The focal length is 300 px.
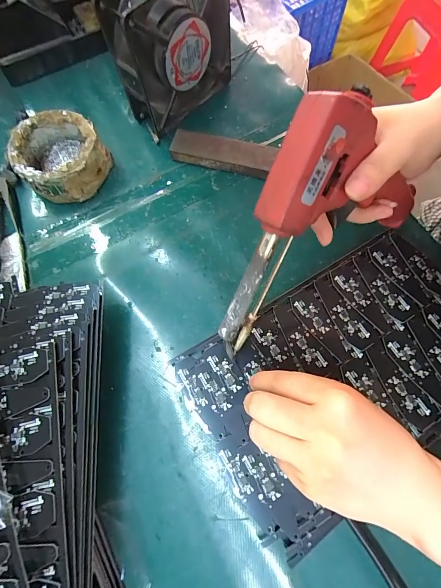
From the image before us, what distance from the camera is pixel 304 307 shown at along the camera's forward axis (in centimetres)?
25.8

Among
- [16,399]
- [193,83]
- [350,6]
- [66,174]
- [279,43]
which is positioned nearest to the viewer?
[16,399]

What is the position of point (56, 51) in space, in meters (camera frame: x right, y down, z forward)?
(-0.192, -0.285, 0.349)

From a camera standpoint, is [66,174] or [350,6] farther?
[350,6]

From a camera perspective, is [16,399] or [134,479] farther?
[134,479]

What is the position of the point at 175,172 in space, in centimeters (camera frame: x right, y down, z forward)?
(-4.8, -13.1, 32.0)

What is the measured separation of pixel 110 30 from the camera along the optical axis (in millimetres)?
249

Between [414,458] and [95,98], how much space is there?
45.4cm

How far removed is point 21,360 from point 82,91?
1.061 feet

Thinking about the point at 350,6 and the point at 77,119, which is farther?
the point at 350,6

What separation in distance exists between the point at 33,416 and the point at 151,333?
0.10 meters

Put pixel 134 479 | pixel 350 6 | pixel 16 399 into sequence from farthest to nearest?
pixel 350 6 > pixel 134 479 > pixel 16 399

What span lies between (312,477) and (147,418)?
139mm

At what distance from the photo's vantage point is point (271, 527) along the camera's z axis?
0.728 ft

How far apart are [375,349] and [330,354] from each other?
0.123 feet

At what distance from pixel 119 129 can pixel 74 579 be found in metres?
0.39

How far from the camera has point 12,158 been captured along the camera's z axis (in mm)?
285

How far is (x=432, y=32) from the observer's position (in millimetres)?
880

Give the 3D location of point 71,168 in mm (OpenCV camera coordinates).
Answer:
(-138, -117, 279)

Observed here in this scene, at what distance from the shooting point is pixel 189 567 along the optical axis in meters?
0.22

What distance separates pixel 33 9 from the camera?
0.32 m

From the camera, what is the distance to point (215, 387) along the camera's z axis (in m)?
0.24

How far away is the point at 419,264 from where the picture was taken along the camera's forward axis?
0.26m
